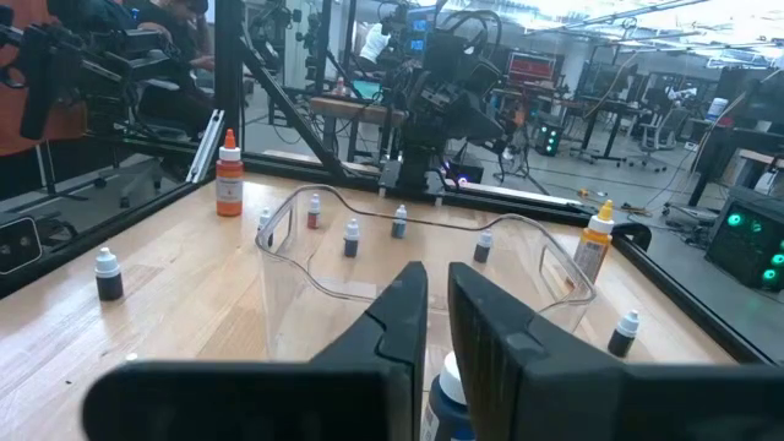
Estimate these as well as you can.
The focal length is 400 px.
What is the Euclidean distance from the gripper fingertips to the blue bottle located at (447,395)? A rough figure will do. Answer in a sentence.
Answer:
Measured at the fingertips, my distance to the blue bottle located at (447,395) is 13 cm.
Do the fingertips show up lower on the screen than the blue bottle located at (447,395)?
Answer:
No.
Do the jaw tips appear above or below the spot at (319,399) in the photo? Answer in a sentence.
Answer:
The jaw tips appear above the spot at (319,399) in the photo.
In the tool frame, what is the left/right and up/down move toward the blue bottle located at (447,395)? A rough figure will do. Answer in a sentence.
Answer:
To center the blue bottle located at (447,395) on the tool axis, the gripper moves 2 cm right and 10 cm down.
